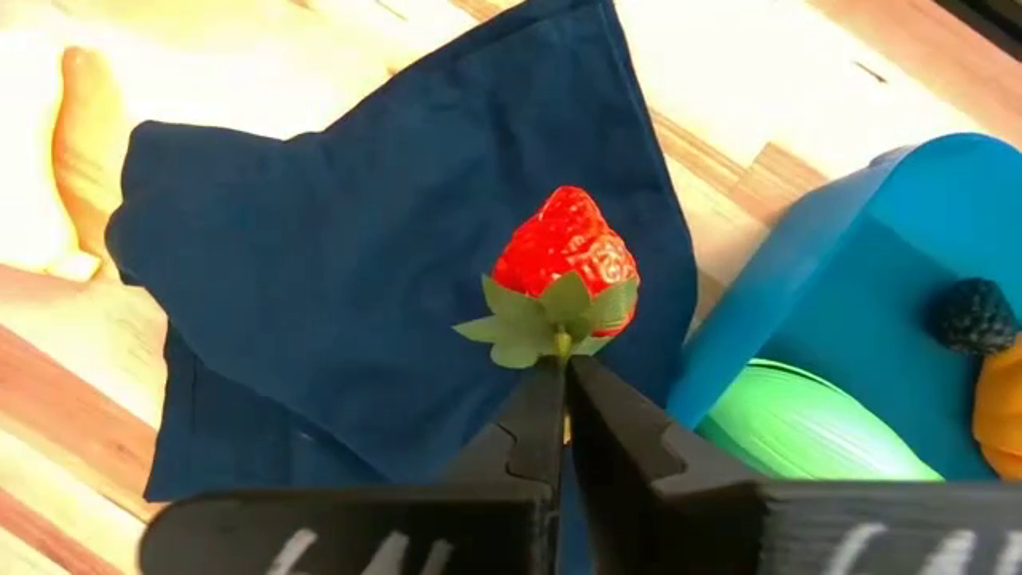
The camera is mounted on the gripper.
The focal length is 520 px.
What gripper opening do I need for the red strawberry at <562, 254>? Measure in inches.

1.6

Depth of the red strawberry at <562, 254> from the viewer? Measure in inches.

4.2

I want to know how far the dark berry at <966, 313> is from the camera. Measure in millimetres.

181

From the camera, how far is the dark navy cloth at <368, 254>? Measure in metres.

0.183

